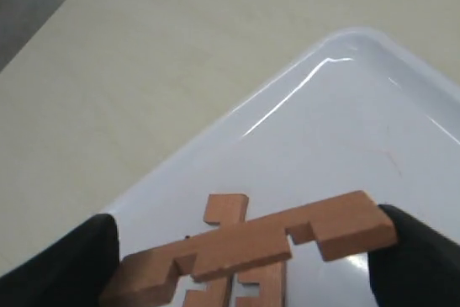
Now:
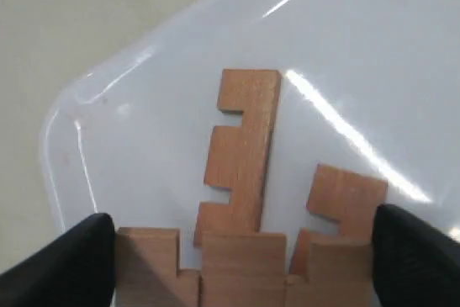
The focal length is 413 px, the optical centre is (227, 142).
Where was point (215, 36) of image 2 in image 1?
[203, 176]
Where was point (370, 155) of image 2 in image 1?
hidden
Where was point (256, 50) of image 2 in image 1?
[229, 182]
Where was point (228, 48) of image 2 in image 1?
[211, 182]
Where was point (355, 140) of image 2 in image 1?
hidden
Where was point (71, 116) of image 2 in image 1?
hidden
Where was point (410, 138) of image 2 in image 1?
hidden
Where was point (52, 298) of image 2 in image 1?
on the gripper
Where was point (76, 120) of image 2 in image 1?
hidden
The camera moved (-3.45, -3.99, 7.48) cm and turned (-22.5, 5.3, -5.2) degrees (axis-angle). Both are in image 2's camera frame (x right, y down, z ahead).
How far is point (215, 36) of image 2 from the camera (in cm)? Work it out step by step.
Same point in image 1: (203, 176)
Lens distortion: small
Corrected for the turn = (203, 176) rotated by (22.5, -5.3, 5.2) degrees = (166, 5)
Parallax in x = 166 - 215 = -49 px
Pixels from centre = 166 - 227 = -61 px
Depth = (focal length * move right - pixels from centre * move ahead) / parallax = (413 * (-3.45) - (-61) * 7.48) / (-49) = (-1424.85 - (-456.28)) / (-49) = -968.57 / (-49) = 19.8 cm
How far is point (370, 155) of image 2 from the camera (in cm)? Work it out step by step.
Same point in image 1: hidden, so can't triangulate
Estimated depth: about 16.0 cm
